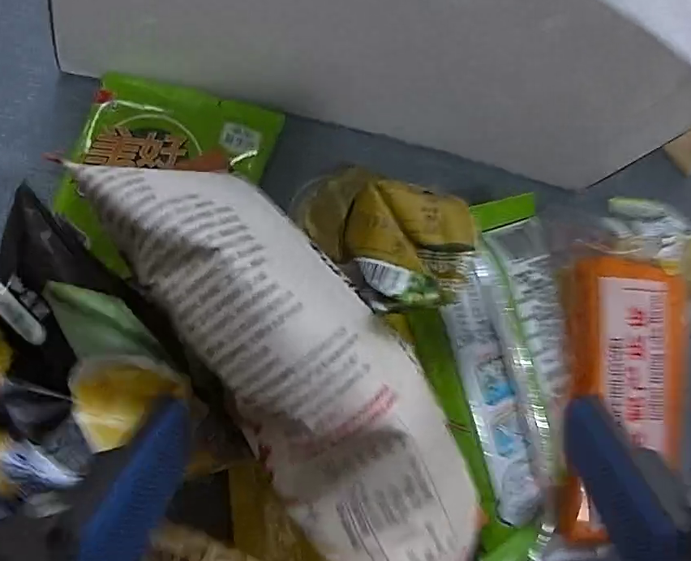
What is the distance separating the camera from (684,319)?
0.19 meters

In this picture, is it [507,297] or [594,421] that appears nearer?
[594,421]

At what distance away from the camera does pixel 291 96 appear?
0.648 ft

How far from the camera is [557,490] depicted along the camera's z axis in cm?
17.6

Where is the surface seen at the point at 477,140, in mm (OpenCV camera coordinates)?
(62, -66, 225)

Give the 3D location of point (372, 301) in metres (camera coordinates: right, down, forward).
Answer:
(0.007, 0.005, 0.123)

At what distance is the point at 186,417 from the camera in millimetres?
107

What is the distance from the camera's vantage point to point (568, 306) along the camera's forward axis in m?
0.19

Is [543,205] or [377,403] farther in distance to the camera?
[543,205]

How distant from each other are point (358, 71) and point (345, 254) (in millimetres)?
91

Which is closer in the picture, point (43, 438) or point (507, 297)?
point (43, 438)

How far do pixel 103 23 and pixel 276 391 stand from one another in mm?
147

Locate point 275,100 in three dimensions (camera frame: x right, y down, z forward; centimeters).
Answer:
(-3.1, -7.6, 20.2)

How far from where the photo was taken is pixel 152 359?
0.344ft

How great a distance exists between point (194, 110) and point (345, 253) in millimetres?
102

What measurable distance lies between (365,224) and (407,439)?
0.06 meters

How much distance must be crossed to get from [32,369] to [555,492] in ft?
0.61

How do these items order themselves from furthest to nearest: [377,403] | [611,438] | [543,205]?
1. [543,205]
2. [377,403]
3. [611,438]

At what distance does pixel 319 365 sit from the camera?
0.11m

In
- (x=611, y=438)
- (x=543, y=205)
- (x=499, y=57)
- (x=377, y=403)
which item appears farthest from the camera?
(x=543, y=205)

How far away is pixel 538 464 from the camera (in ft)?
0.59

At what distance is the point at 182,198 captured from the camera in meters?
0.11

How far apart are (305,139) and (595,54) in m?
0.12
